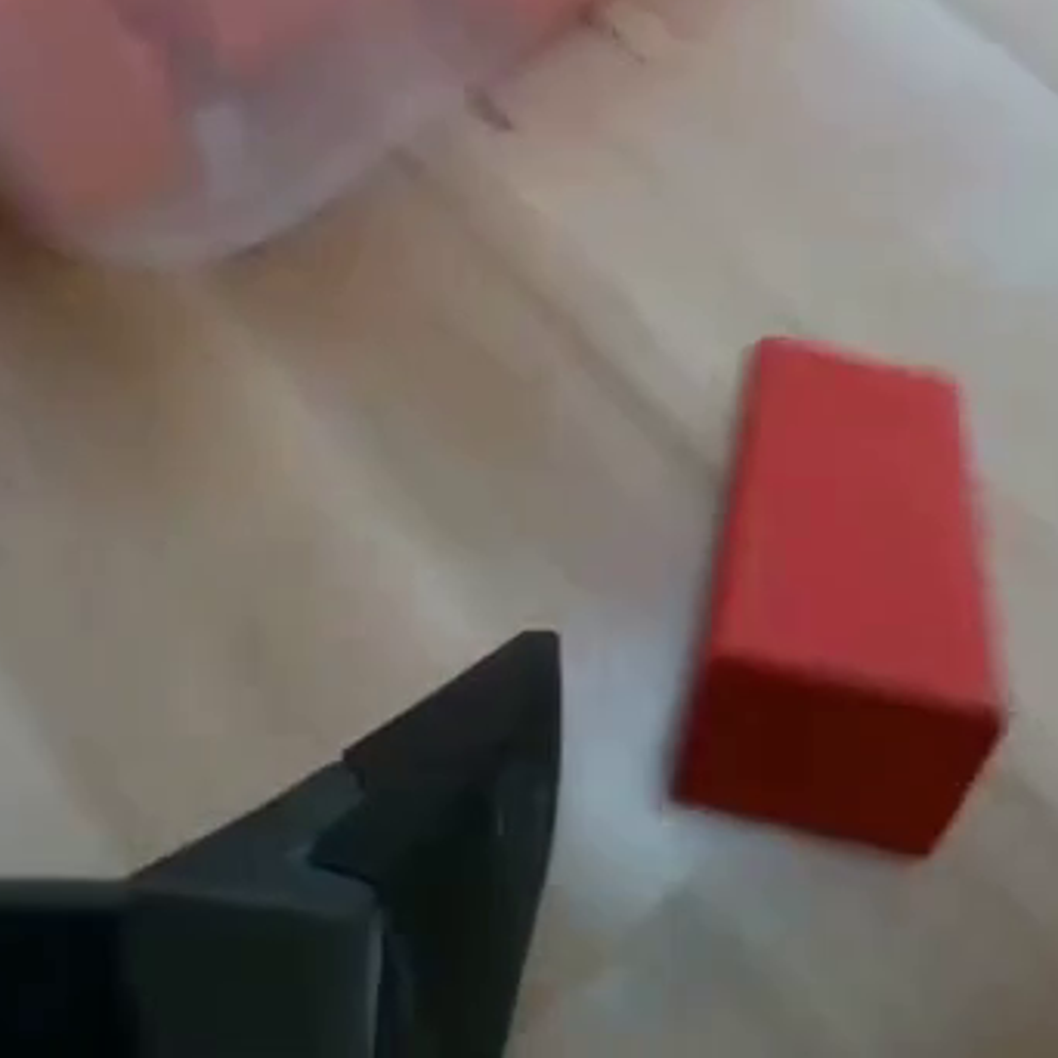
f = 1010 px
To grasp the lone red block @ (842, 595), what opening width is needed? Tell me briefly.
About 3.0 cm, judging by the image.

